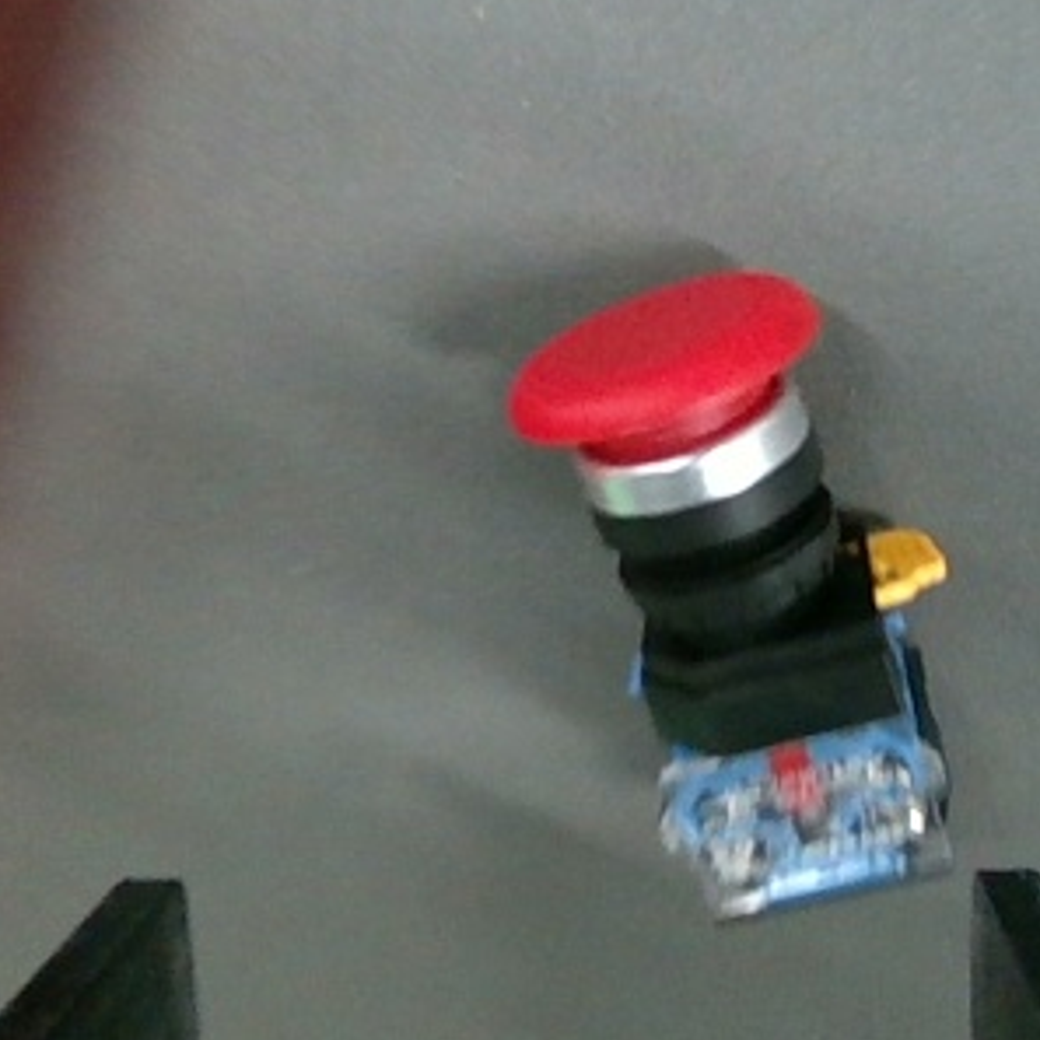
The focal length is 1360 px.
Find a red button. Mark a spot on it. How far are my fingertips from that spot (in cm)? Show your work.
Where the fingertips would meet: at (587, 966), depth ≈ 16.4 cm
Red button: at (681, 365), depth ≈ 15.4 cm
Forward = object depth - fingertip depth = 15.4 - 16.4 = -1.0 cm
Right of the fingertips ≈ 1.1 cm
Down from the fingertips ≈ -7.2 cm
Straight-line distance = √(forward² + right² + down²) = √((-1.0)² + 1.1² + (-7.2)²) = 7.4 cm
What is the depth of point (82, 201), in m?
0.183
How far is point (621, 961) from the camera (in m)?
0.220
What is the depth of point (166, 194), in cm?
18.2
